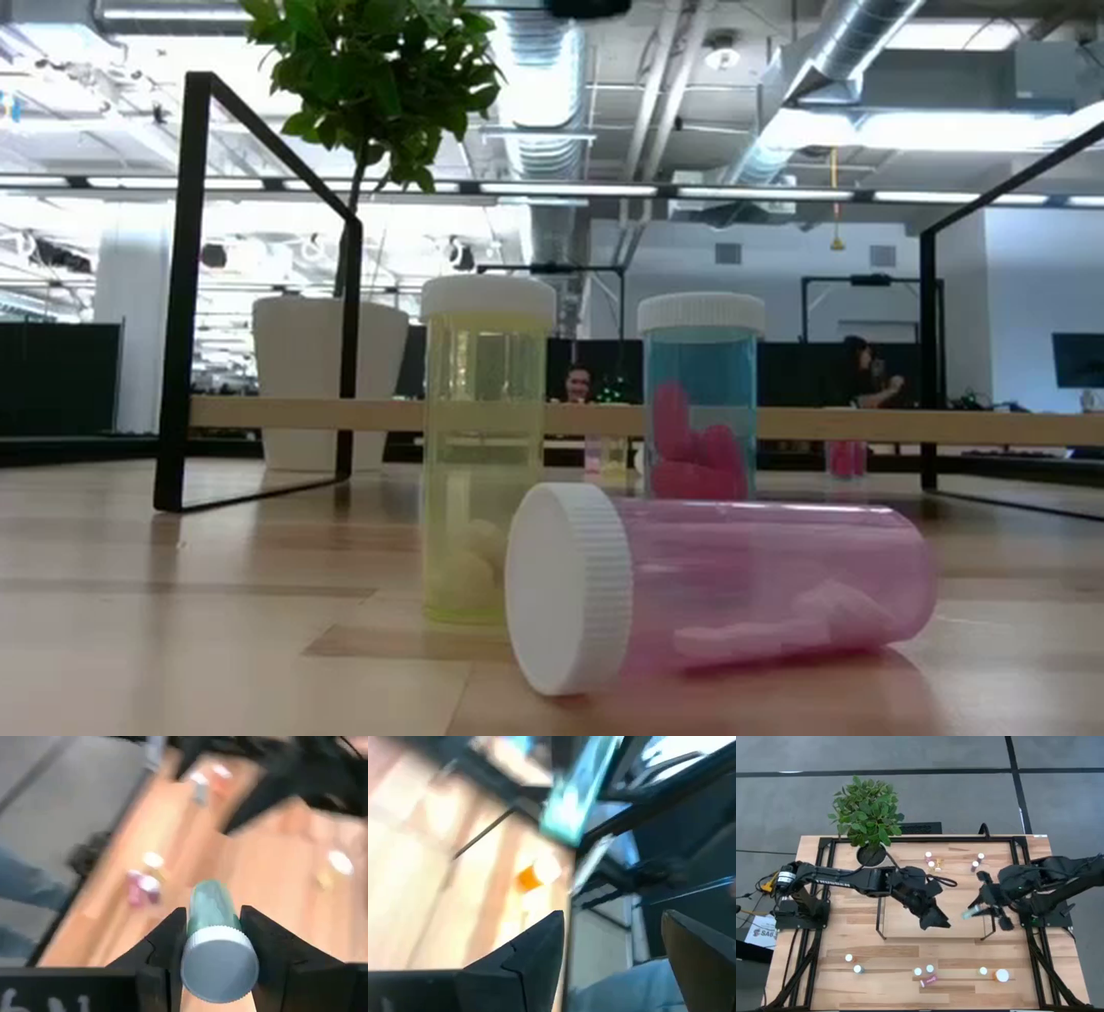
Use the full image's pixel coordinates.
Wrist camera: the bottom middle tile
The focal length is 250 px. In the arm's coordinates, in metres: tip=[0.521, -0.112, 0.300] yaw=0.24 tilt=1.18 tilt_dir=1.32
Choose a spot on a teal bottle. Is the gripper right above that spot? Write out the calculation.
Teal bottle: pixel (572, 799)
Going straight down, the gripper lands at: (393, 998)
Offset right in the picture ≈ -0.030 m (measured parallel to the ground, though from here the point appears right of the landing spot)
Offset up in the picture ≈ 0.053 m
Picture right, in the arm's axes = (cos(yaw), sin(yaw)) = (cos(0.24), sin(0.24)) = (0.971, 0.238)
Picture up, in the arm's axes = (-sin(yaw), cos(yaw)) = (-0.238, 0.971)
Move = offset right × picture right + offset up × picture up = -0.030 × (0.971, 0.238) + 0.053 × (-0.238, 0.971) = (-0.042, 0.044) m
Target = tip + move = (0.521, -0.112) + (-0.042, 0.044) = (0.479, -0.068) m
Distance to move = √((-0.042)² + 0.044²) = 0.061 m
Lined up (within 0.02 m)? 0.061 ≥ 0.02, so no
